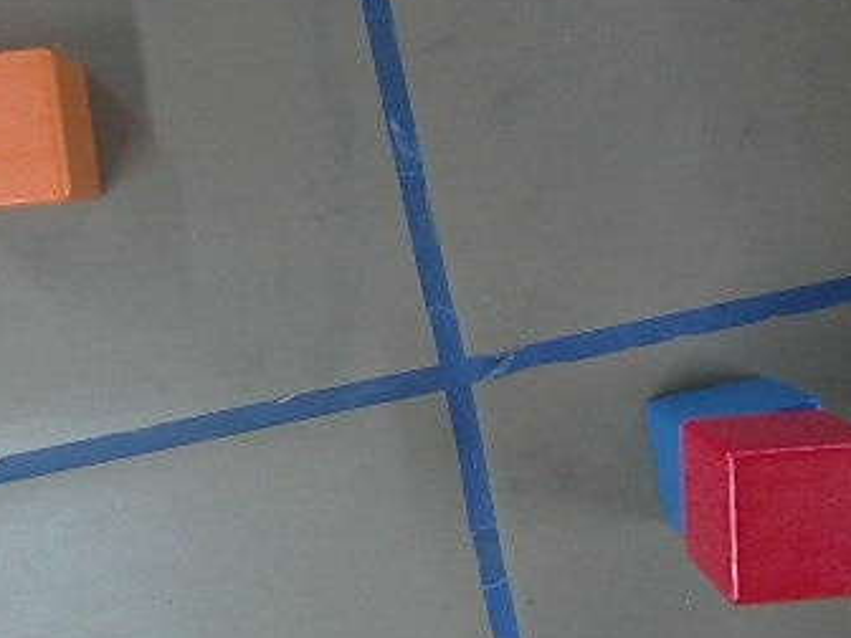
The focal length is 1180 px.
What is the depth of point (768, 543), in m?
0.349
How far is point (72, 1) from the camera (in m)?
0.419
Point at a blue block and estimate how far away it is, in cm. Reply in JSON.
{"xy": [761, 393], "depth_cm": 41.8}
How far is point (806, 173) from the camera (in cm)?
43.4
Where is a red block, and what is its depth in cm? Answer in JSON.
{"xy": [783, 487], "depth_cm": 34.8}
